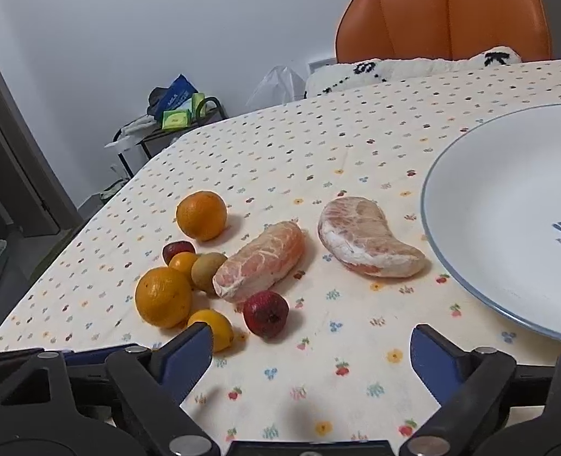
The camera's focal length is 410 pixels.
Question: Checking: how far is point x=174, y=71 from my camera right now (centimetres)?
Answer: 197.8

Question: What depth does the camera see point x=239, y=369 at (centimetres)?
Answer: 20.9

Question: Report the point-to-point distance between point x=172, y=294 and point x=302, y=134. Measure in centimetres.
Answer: 26.7

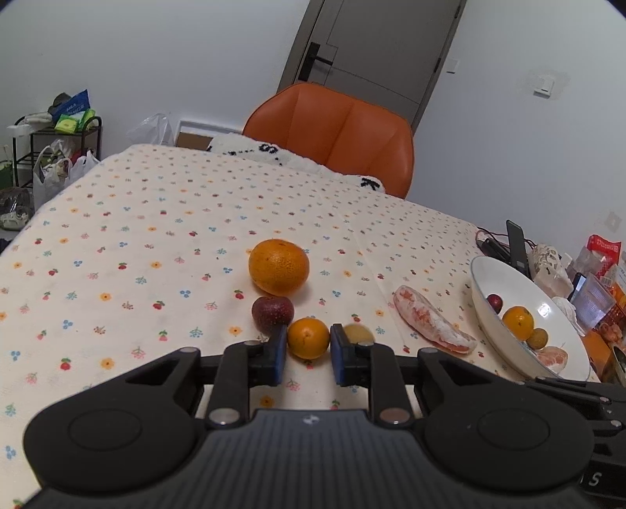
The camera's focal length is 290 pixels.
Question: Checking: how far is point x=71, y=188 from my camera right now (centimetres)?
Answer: 22.6

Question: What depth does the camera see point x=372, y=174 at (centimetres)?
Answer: 74.6

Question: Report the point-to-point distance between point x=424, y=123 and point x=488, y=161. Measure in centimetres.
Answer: 62.5

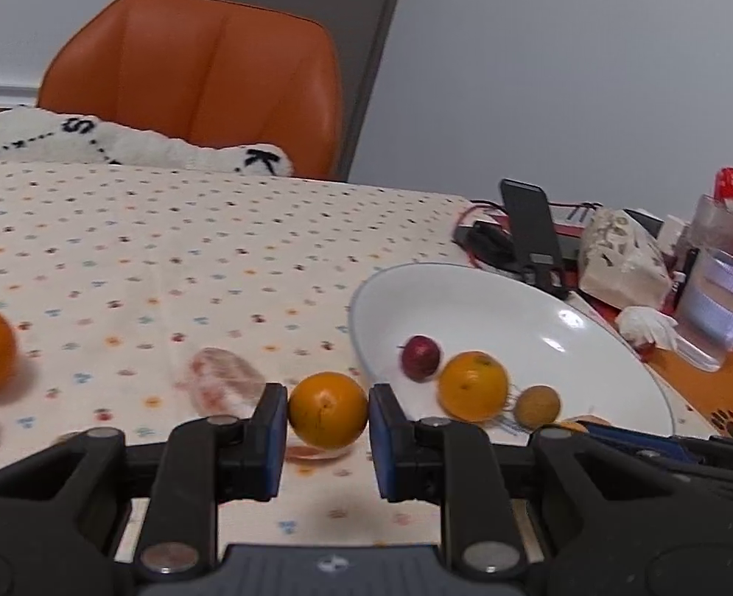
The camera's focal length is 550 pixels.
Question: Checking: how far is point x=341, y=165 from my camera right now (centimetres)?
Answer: 194.9

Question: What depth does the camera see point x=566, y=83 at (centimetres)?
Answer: 110.3

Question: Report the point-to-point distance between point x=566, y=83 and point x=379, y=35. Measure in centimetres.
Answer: 86.3

